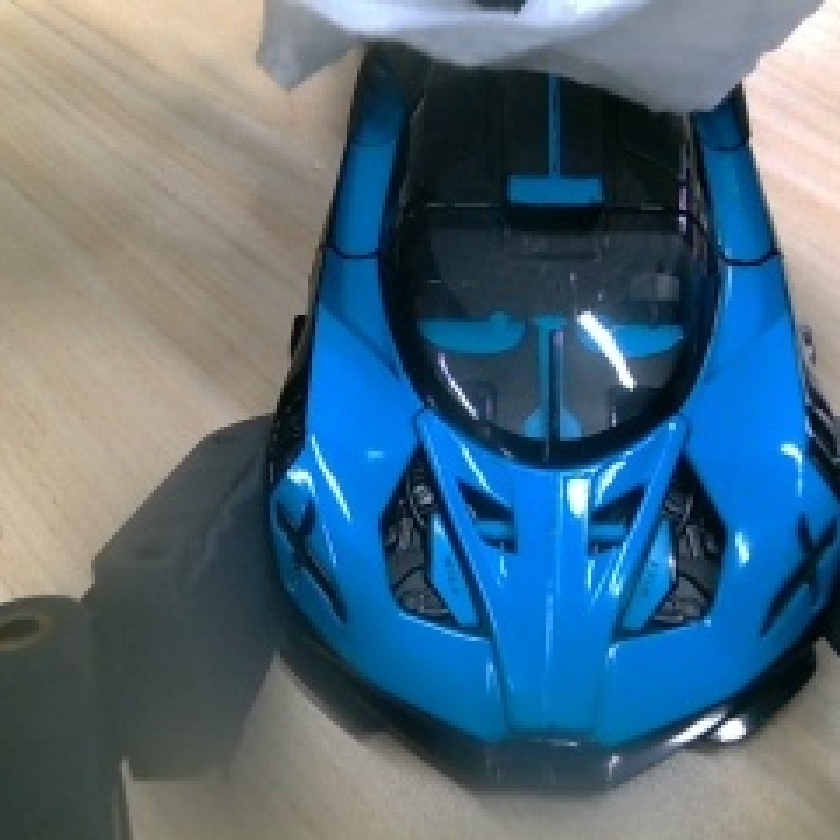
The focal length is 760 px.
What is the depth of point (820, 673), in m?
0.097
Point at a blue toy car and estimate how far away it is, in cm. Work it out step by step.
Pixel: (558, 509)
Opposite edges: (281, 396), (837, 464)
Size in the image = √((837 - 281)² + (464 - 396)²) = 560 px
Actual size ≈ 5.8 cm
Distance from the camera = focal length × actual size / size in the image = 760 × 5.8 / 560 = 7.9 cm
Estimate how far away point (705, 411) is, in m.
0.078
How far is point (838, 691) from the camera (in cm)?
9.6
